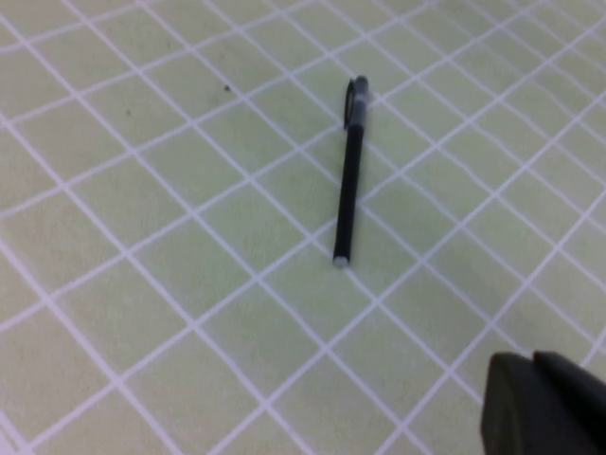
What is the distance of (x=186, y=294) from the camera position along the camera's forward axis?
0.888 feet

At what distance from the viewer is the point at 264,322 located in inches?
10.85

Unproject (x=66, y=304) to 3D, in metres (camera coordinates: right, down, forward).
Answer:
(-0.102, 0.028, 0.252)

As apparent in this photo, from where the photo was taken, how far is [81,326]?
0.817 ft

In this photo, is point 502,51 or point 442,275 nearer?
point 442,275

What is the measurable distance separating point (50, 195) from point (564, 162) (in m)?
0.33

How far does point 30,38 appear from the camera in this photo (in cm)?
32.2

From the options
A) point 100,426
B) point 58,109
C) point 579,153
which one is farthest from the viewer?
point 579,153

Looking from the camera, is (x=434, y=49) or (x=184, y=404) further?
(x=434, y=49)

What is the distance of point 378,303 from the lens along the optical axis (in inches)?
11.82

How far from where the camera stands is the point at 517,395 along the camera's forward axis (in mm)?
97

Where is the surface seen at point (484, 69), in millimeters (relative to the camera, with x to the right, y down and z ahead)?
(138, -129, 438)

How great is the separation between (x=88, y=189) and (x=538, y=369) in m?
0.24

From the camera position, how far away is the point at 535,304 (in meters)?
0.33

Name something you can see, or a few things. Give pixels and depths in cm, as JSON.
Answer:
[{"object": "thin black stick", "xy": [349, 174], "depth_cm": 32.7}]

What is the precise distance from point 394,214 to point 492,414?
229 mm

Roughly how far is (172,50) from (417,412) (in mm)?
249

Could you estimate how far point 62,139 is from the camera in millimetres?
294
